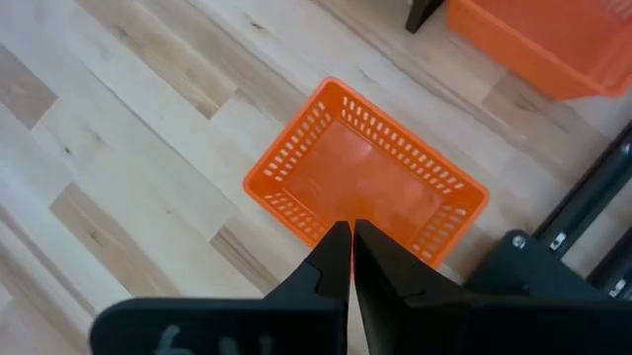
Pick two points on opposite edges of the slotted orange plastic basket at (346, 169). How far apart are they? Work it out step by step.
Physical size ~ 15.1 cm
Edge pixels: (283, 130), (445, 253)
Apparent size = sqrt((445 - 283)**2 + (253 - 130)**2) = 203 px
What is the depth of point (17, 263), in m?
0.327
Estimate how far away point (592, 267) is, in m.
0.270
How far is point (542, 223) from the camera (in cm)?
27.6
